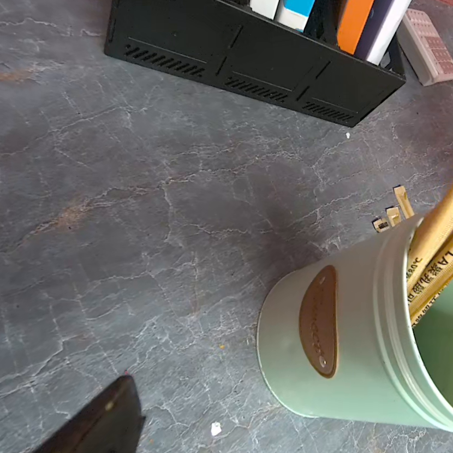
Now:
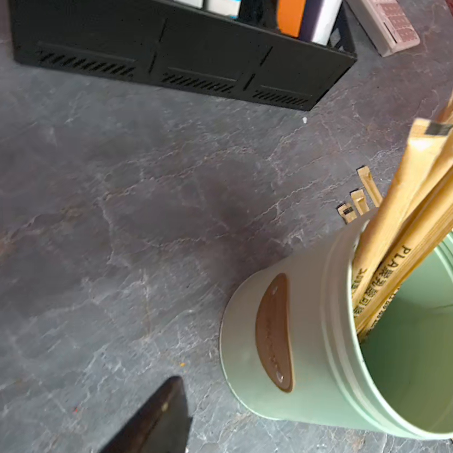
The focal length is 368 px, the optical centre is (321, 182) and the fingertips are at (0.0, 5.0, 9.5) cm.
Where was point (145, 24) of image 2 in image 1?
[222, 30]
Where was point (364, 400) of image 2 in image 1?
[413, 386]
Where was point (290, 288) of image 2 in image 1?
[338, 278]
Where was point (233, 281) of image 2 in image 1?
[273, 276]
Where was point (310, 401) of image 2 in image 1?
[350, 391]
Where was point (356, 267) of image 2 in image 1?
[412, 256]
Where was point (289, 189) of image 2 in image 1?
[329, 197]
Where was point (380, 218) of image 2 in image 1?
[440, 211]
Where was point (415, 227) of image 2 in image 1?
out of view
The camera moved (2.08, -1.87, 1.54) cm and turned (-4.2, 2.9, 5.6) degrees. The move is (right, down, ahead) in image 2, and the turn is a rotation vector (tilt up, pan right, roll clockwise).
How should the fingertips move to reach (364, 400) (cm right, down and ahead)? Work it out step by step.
In image 1: (413, 386)
Lens distortion: small
With the camera's turn undone = (413, 386) rotated by (4.2, -2.9, -5.6) degrees = (408, 341)
Shift in y = 341 - 400 = -59 px
Pixels from centre = 341 - 182 = 159 px
Depth = (focal length · move down - pixels from centre · move ahead) / shift = (368 · (-1.87) - 159 · 1.54) / (-59) = (-688.16 - 244.86) / (-59) = -933.02 / (-59) = 15.8 cm
Right of the camera ≈ 1.8 cm
Down from the camera ≈ 8.8 cm
From the fingertips = (right, down, depth) - fingertips = (1.8, 8.8, 15.8) - (0.0, 5.0, 9.5) = (1.8, 3.8, 6.3) cm
Between the fingers? no
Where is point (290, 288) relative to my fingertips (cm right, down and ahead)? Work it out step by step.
In image 1: (338, 278)
Lens distortion: small
With the camera's turn undone = (338, 278) rotated by (4.2, -2.9, -5.6) degrees = (327, 248)
Shift in y = 248 - 288 = -40 px
Pixels from centre = 248 - 182 = 66 px
Depth = (focal length · move down - pixels from centre · move ahead) / shift = (368 · (-1.87) - 66 · 1.54) / (-40) = (-688.16 - 101.64) / (-40) = -789.8 / (-40) = 19.7 cm
Right of the camera ≈ -1.7 cm
Down from the camera ≈ 5.4 cm
From the fingertips = (right, down, depth) - fingertips = (-1.7, 5.4, 19.7) - (0.0, 5.0, 9.5) = (-1.7, 0.4, 10.2) cm
Between the fingers? no
